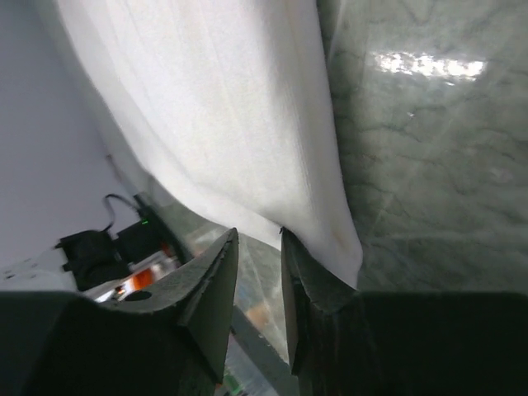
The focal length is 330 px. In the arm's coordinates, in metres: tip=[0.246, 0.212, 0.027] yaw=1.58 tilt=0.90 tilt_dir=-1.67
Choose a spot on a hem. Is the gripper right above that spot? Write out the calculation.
Hem: pixel (331, 239)
Going straight down, the gripper lands at: (270, 229)
Error right in the image: about 0.035 m
Error up in the image: about 0.029 m, after correcting for the viewing angle (in raw pixels, the point is below the landing spot)
Image right, in the arm's axes = (cos(yaw), sin(yaw)) = (cos(1.58), sin(1.58)) = (-0.009, 1.000)
Image up, in the arm's axes = (-sin(yaw), cos(yaw)) = (-1.000, -0.009)
Move = error right * image right + error up * image up = 0.035 * (-0.009, 1.000) + 0.029 * (-1.000, -0.009) = (-0.029, 0.035) m
Target = tip + move = (0.246, 0.212) + (-0.029, 0.035) = (0.217, 0.247) m
Distance to move = sqrt((-0.029)^2 + 0.035^2) = 0.045 m
Lined up (within 0.02 m)? 0.045 >= 0.02, so no
